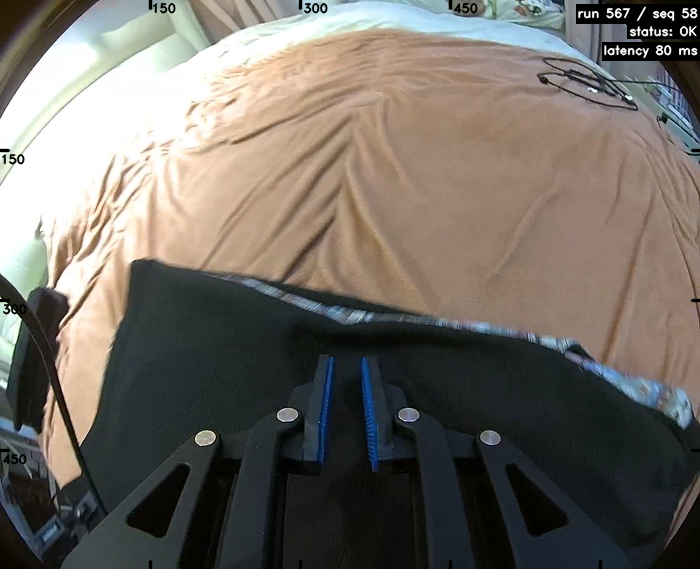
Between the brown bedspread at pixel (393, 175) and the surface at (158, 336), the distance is 0.210 m.
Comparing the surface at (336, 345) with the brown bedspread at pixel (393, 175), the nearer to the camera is the surface at (336, 345).
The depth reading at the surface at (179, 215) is 0.267 m.
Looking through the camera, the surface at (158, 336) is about 0.167 m away.
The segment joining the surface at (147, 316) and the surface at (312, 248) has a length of 0.140 m.
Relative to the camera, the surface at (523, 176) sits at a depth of 0.168 m.
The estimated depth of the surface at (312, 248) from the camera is 0.189 m.
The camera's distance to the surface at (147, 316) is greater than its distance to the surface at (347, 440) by 0.075 m.
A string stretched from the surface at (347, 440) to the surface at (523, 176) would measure 0.214 m.
